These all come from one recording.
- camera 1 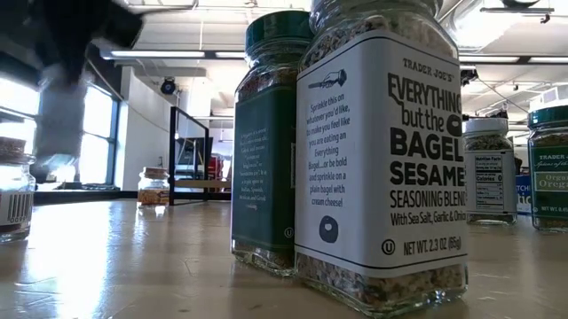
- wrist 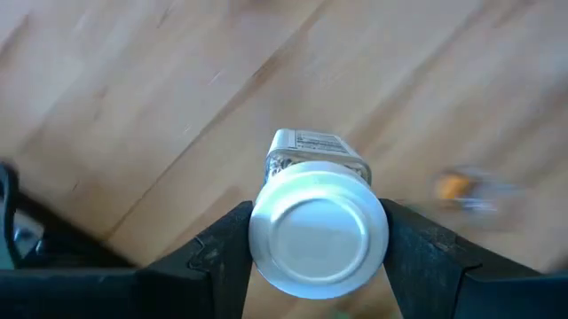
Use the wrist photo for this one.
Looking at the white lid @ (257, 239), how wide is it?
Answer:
4cm
